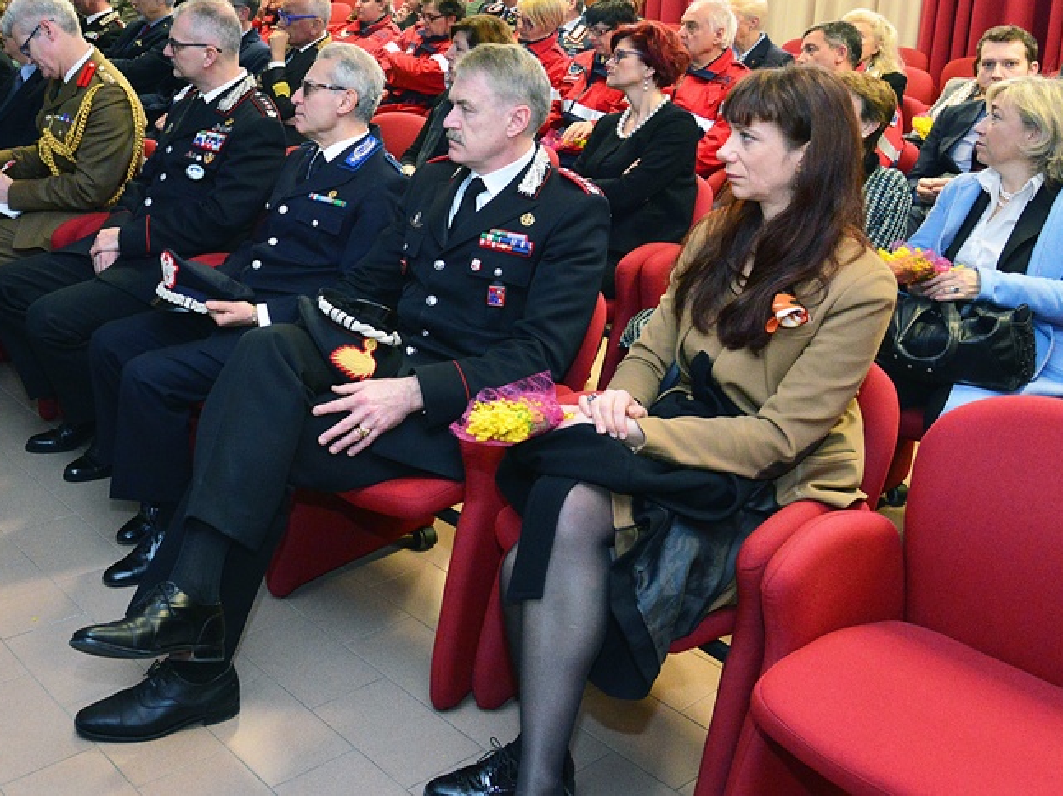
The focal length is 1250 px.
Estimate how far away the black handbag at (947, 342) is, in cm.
276.8
